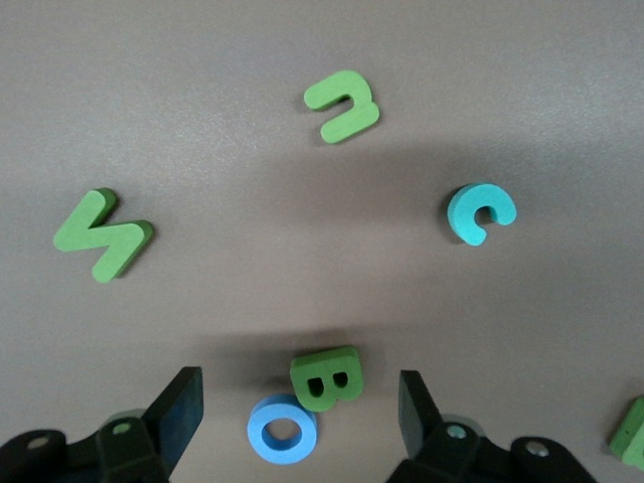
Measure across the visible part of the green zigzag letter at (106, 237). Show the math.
True size ~ 3.1 cm
Edges: (73, 211), (133, 259)
Apparent size = sqrt((133 - 73)**2 + (259 - 211)**2) = 77 px
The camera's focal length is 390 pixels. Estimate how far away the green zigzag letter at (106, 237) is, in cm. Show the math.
Distance from the camera = focal length * true size / apparent size = 390 * 3.1 / 77 = 15.7 cm
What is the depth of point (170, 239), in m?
0.169
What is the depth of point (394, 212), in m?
0.165
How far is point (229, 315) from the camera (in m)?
0.175
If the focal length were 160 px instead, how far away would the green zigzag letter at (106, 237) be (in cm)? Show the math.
Distance from the camera = focal length * true size / apparent size = 160 * 3.1 / 77 = 6.4 cm
